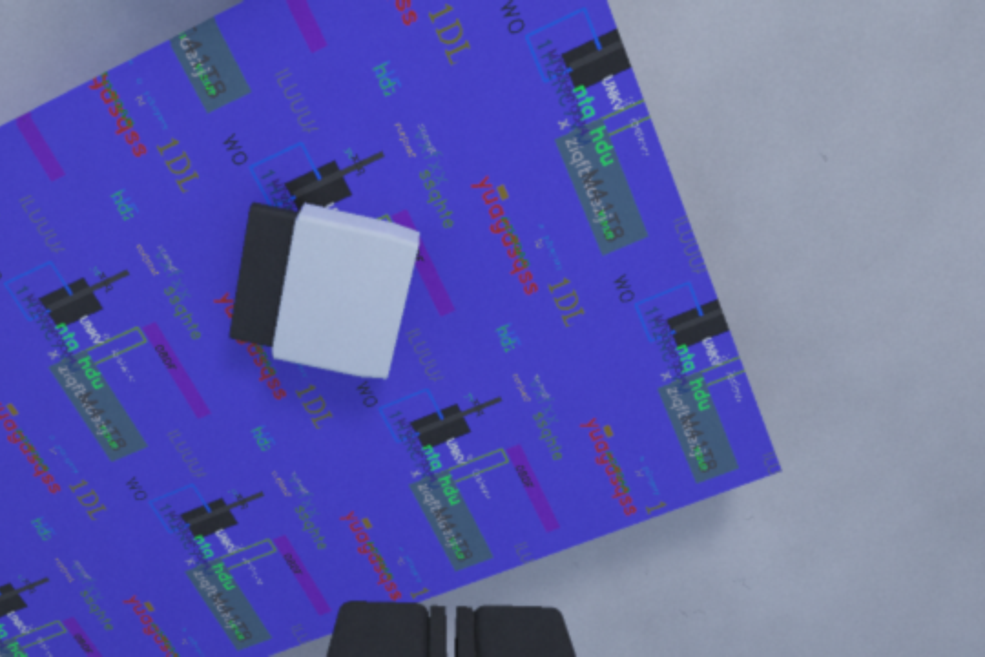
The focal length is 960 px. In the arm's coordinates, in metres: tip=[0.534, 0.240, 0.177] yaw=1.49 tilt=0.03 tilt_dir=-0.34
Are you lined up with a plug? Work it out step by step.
Plug: at (323, 287)
Spot straight below the gripper: (443, 268)
Offset right in the picture: about -0.026 m
Offset up in the picture: about -0.002 m
Picture right, in the arm's axes = (cos(yaw), sin(yaw)) = (cos(1.49), sin(1.49)) = (0.081, 0.997)
Picture up, in the arm's axes = (-sin(yaw), cos(yaw)) = (-0.997, 0.081)
Move = offset right * picture right + offset up * picture up = -0.026 * (0.081, 0.997) + (-0.002) * (-0.997, 0.081) = (0.000, -0.026) m
Goal = tip + move = (0.534, 0.240) + (0.000, -0.026) = (0.534, 0.214) m
Length of the move = sqrt(0.000^2 + (-0.026)^2) = 0.026 m
Lined up (within 0.02 m)? 0.026 >= 0.02, so no
